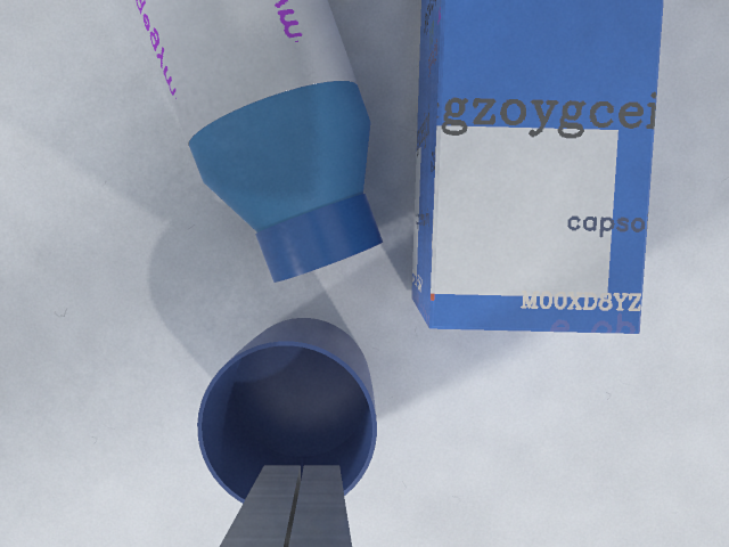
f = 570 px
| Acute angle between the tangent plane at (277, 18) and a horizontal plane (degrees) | 26 |
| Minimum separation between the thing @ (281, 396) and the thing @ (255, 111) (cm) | 1.3 |
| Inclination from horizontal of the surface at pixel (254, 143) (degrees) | 10 |
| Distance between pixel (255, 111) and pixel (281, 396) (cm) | 8.4 |
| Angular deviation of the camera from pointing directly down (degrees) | 6 |
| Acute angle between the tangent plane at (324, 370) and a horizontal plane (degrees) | 0 |
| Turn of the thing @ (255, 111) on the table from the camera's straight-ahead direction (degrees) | 21 |
